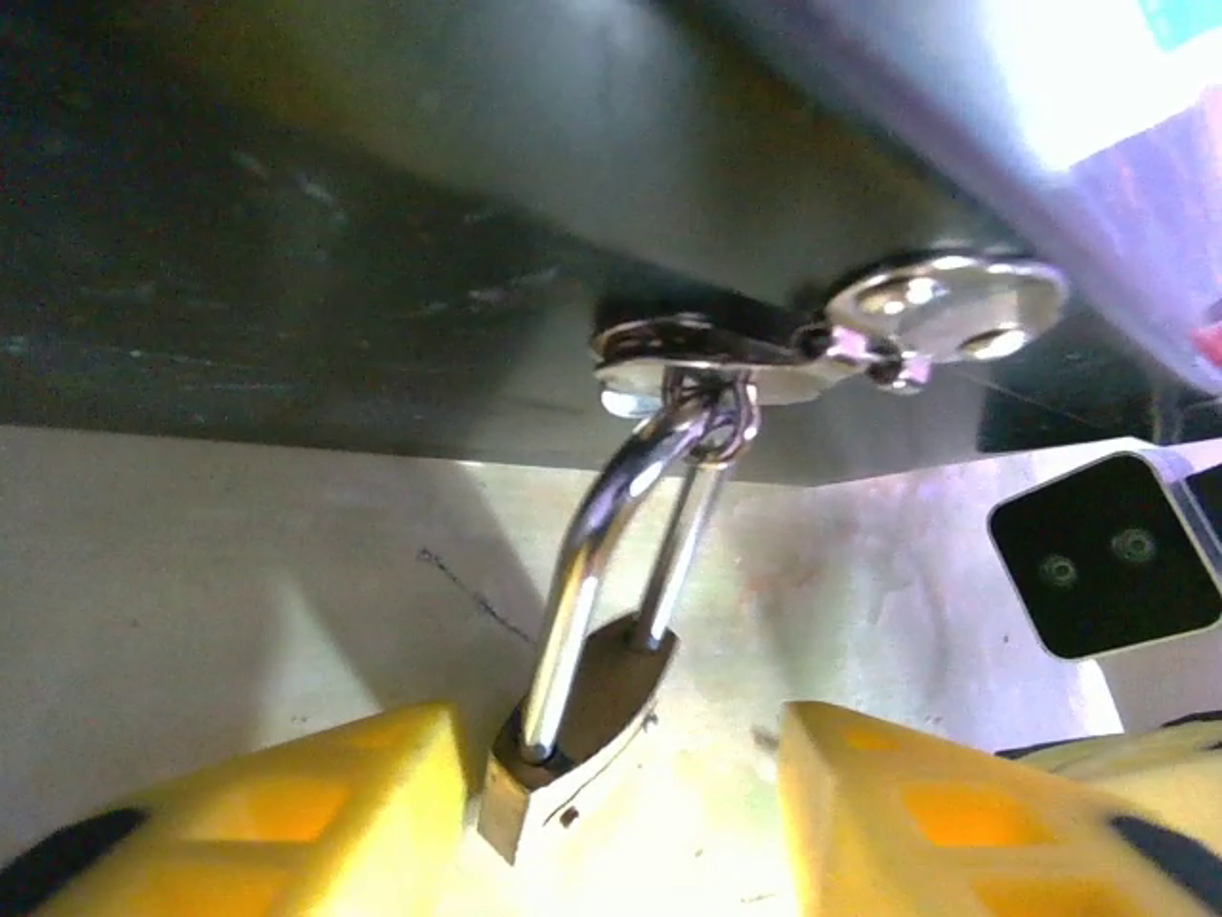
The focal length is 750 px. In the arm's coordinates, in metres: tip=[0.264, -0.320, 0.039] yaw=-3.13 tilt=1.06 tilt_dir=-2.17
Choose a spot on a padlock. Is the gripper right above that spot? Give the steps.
Padlock: pixel (583, 736)
Going straight down, the gripper lands at: (619, 692)
Error right in the image ~ -0.005 m
Error up in the image ~ -0.005 m
Image right, in the arm's axes = (cos(yaw), sin(yaw)) = (cos(-3.13), sin(-3.13)) = (-1.000, -0.012)
Image up, in the arm's axes = (-sin(yaw), cos(yaw)) = (0.012, -1.000)
Move = error right * image right + error up * image up = -0.005 * (-1.000, -0.012) + (-0.005) * (0.012, -1.000) = (0.005, 0.005) m
New position = tip + move = (0.264, -0.320) + (0.005, 0.005) = (0.269, -0.315) m
Distance to move = sqrt(0.005**2 + 0.005**2) = 0.007 m
Lined up (within 0.02 m)? 0.007 < 0.02, so yes
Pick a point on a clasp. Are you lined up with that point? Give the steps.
Clasp: pixel (764, 354)
Going straight down, the gripper lands at: (619, 692)
Error right in the image ~ -0.025 m (measured parallel to the ground, though from here the point appears right of the landing spot)
Error up in the image ~ 0.026 m
Image right, in the arm's axes = (cos(yaw), sin(yaw)) = (cos(-3.13), sin(-3.13)) = (-1.000, -0.012)
Image up, in the arm's axes = (-sin(yaw), cos(yaw)) = (0.012, -1.000)
Move = error right * image right + error up * image up = -0.025 * (-1.000, -0.012) + 0.026 * (0.012, -1.000) = (0.025, -0.026) m
New position = tip + move = (0.264, -0.320) + (0.025, -0.026) = (0.289, -0.346) m
Distance to move = sqrt(0.025**2 + (-0.026)**2) = 0.036 m
Lined up (within 0.02 m)? 0.036 >= 0.02, so no
